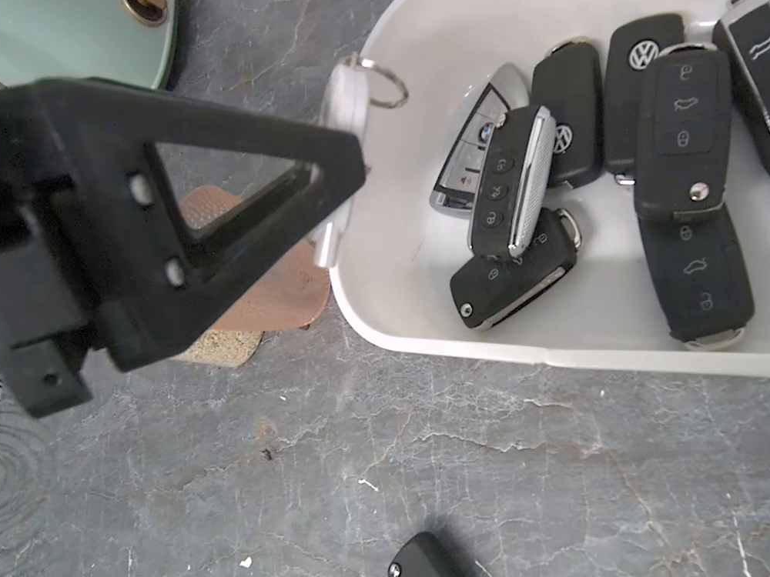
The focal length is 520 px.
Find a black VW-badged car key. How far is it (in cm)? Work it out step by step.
Location: (569, 71)
Edges: (564, 42), (569, 185)
Apparent size = √((569 − 564)² + (185 − 42)²) = 143 px
True size ≈ 6.8 cm
Distance = focal length × true size ÷ apparent size = 520 × 6.8 ÷ 143 = 24.7 cm
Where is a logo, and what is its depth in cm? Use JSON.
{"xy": [646, 49], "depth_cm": 22.4}
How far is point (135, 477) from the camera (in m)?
0.430
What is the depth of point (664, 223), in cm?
21.1
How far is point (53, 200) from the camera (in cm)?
11.8
